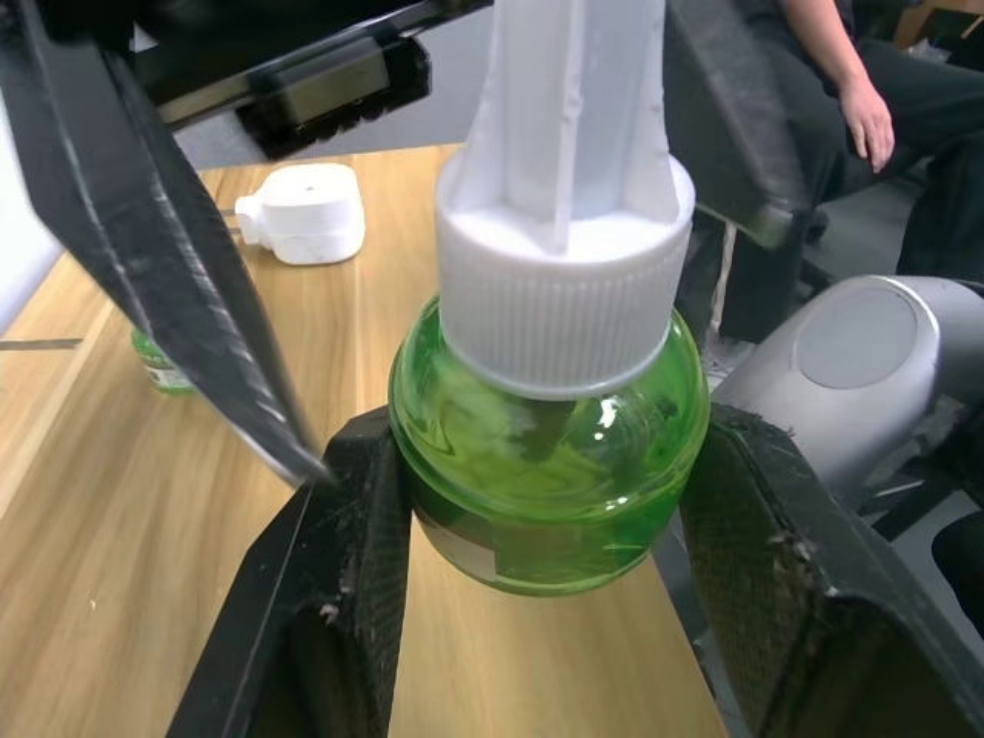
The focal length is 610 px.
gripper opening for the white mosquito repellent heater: 7.6 cm.
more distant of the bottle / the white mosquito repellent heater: The white mosquito repellent heater.
